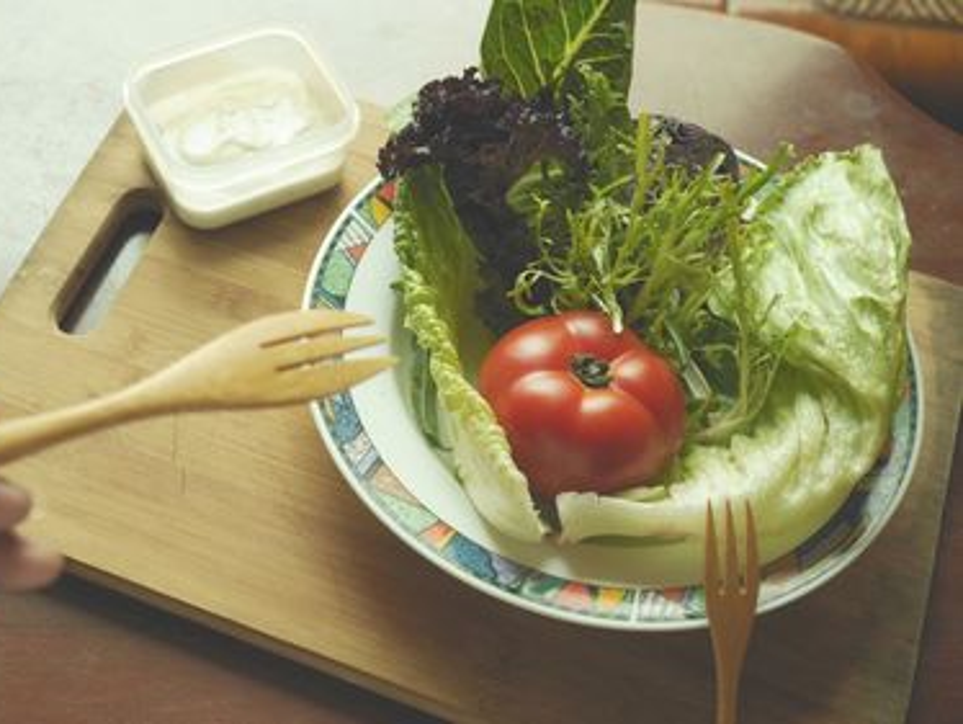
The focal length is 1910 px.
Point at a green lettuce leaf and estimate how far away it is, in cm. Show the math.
Location: (814, 380)
Endpoints: (696, 534), (887, 173)
Size in pixels = √((887 - 696)² + (534 - 173)²) = 408 px
True size ≈ 14.9 cm
Depth = focal length × true size / size in pixels = 1910 × 14.9 / 408 = 69.8 cm
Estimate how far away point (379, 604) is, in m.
0.68
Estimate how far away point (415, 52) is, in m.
0.89
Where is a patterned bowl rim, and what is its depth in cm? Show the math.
Location: (621, 591)
Endpoints: (312, 416), (853, 560)
Size in pixels = √((853 - 312)² + (560 - 416)²) = 560 px
True size ≈ 19.3 cm
Depth = focal length × true size / size in pixels = 1910 × 19.3 / 560 = 65.8 cm
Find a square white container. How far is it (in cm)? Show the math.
Location: (209, 96)
Endpoints: (137, 127), (359, 119)
Size in pixels = √((359 - 137)² + (127 - 119)²) = 222 px
True size ≈ 9.3 cm
Depth = focal length × true size / size in pixels = 1910 × 9.3 / 222 = 80.0 cm
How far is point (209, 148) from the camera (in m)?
0.79
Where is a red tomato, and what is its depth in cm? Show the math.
Location: (583, 403)
Endpoints: (490, 351), (673, 454)
Size in pixels = √((673 - 490)² + (454 - 351)²) = 210 px
True size ≈ 7.4 cm
Depth = focal length × true size / size in pixels = 1910 × 7.4 / 210 = 67.3 cm
